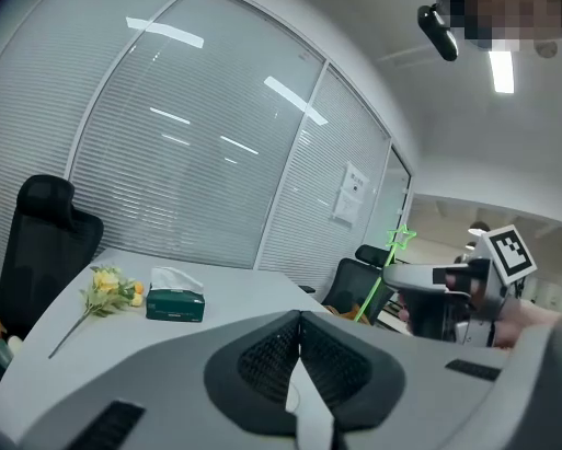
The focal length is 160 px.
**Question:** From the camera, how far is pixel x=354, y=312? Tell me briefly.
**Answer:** Around 97.3 centimeters.

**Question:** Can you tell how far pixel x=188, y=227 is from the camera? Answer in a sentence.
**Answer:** It's roughly 78.3 centimeters from the lens.

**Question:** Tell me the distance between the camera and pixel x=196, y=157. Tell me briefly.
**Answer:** 74.1 centimeters, roughly.

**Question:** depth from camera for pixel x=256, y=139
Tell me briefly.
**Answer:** Roughly 87.0 centimeters.

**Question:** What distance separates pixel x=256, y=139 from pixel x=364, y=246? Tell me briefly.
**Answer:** 120.4 centimeters or so.

